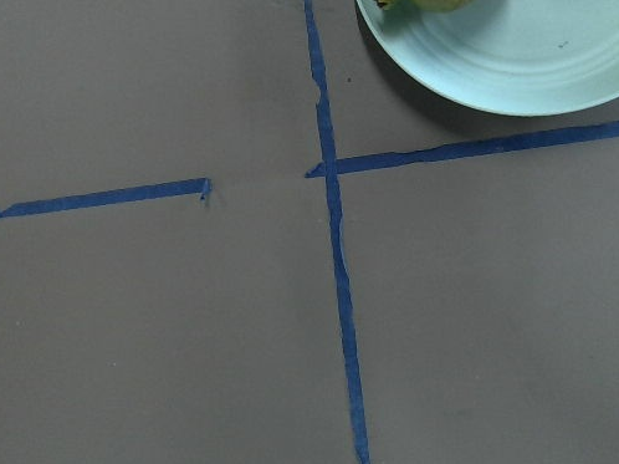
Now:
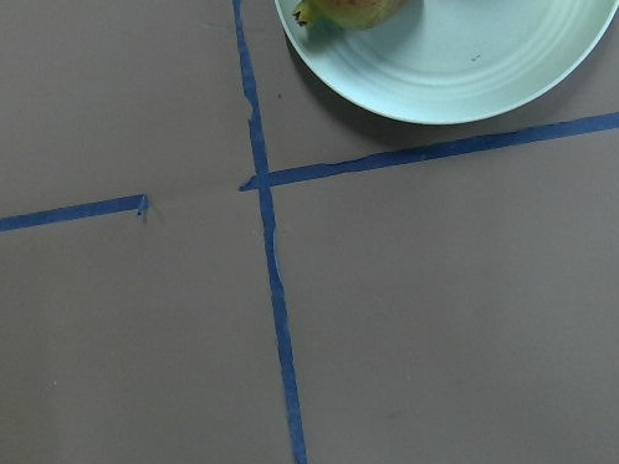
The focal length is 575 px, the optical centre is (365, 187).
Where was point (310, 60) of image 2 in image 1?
[385, 43]
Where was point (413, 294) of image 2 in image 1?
[485, 291]
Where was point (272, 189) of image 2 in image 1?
[340, 177]
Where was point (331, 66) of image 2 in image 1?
[407, 50]
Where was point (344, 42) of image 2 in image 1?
[421, 25]
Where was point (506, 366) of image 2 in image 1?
[581, 370]
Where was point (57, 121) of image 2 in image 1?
[119, 100]
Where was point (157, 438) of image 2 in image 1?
[216, 424]
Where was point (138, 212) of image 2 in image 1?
[201, 196]
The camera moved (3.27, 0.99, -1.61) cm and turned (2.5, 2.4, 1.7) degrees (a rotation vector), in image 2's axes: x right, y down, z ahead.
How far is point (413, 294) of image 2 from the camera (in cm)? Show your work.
Match in image 1: (485, 291)
Lens distortion: small
Corrected for the turn = (485, 291) rotated by (-2.5, -2.4, -1.7) degrees = (464, 313)
Parallax in x = 464 - 413 = 51 px
Pixels from centre = 464 - 365 = 99 px
Depth = (focal length × move right - pixels from centre × move ahead) / parallax = (575 × 3.27 - 99 × (-1.61)) / 51 = (1880.25 - (-159.39)) / 51 = 2039.64 / 51 = 40.0 cm
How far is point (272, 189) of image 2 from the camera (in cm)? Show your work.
Match in image 1: (340, 177)
Lens distortion: small
Corrected for the turn = (340, 177) rotated by (-2.5, -2.4, -1.7) degrees = (316, 203)
Parallax in x = 316 - 272 = 44 px
Pixels from centre = 316 - 365 = -49 px
Depth = (focal length × move right - pixels from centre × move ahead) / parallax = (575 × 3.27 - (-49) × (-1.61)) / 44 = (1880.25 - 78.89) / 44 = 1801.36 / 44 = 40.9 cm
